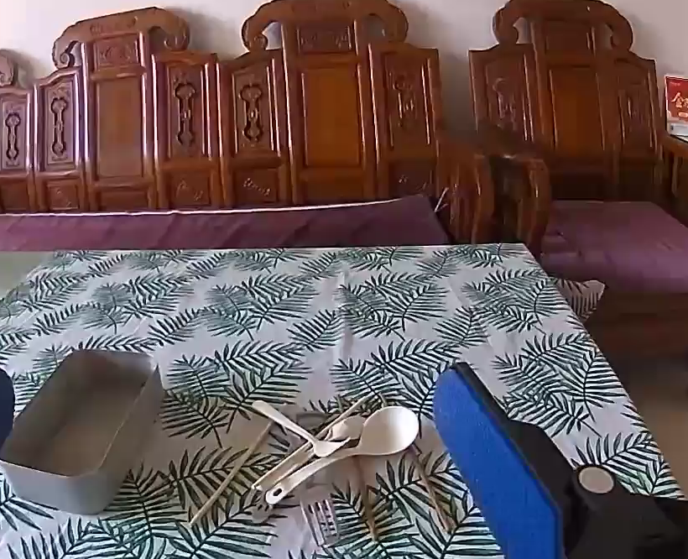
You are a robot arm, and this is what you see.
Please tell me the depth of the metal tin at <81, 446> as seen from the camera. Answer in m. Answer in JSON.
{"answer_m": 0.49}

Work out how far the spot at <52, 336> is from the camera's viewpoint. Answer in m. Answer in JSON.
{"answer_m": 0.69}

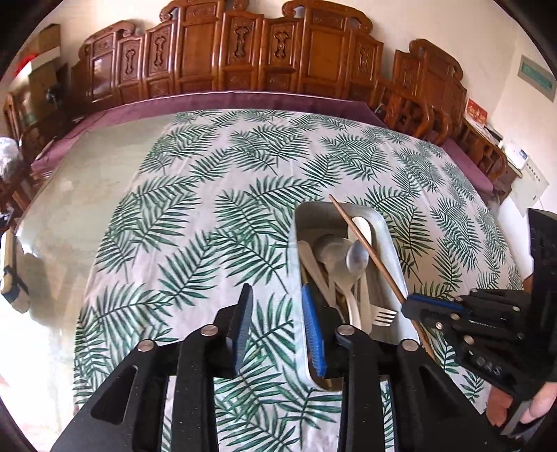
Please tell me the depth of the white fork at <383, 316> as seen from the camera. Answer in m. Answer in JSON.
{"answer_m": 0.21}

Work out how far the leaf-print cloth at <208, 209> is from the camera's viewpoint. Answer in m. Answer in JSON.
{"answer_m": 0.30}

